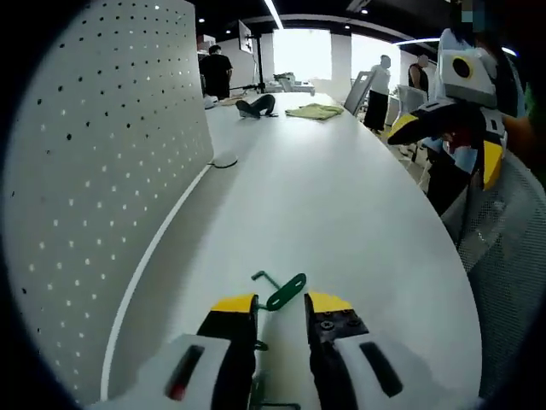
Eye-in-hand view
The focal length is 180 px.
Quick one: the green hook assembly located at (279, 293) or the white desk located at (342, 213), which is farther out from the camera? white desk
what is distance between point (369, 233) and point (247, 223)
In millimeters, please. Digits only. 154
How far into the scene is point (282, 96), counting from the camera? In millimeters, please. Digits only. 1234
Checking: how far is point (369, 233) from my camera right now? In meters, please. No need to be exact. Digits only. 0.20
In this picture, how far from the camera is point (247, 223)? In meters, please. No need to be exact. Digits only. 0.23
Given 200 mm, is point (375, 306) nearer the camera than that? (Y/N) Y
